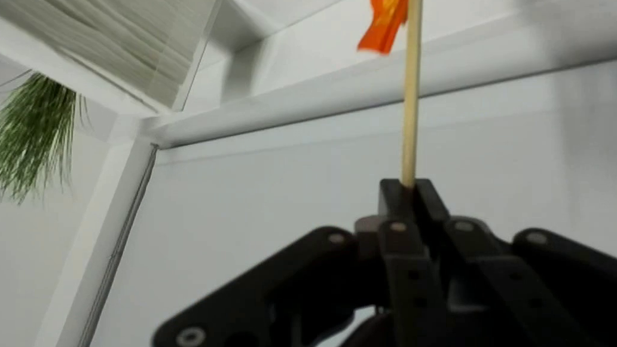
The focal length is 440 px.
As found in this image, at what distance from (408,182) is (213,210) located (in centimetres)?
64.0

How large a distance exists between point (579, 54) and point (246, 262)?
474mm

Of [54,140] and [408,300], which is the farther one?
[54,140]

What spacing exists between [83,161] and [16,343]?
17.77 inches

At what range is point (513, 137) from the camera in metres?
0.377

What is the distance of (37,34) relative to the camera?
16.37 inches

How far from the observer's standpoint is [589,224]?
31.0 cm

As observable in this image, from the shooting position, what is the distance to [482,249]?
115 mm

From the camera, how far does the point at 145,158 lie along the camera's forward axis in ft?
3.581

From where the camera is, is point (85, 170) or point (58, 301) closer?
point (58, 301)

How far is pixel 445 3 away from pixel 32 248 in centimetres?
113.3

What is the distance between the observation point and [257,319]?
0.092 meters

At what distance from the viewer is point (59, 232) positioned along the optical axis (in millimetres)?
1149

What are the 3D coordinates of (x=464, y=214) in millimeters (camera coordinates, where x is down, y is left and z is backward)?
(37, -140, -388)

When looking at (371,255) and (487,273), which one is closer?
(487,273)

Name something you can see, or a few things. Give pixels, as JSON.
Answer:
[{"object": "thin pale wooden stick", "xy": [411, 94]}]

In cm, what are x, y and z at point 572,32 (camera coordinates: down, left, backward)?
(-10.7, -19.9, -32.1)

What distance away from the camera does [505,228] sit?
1.169ft
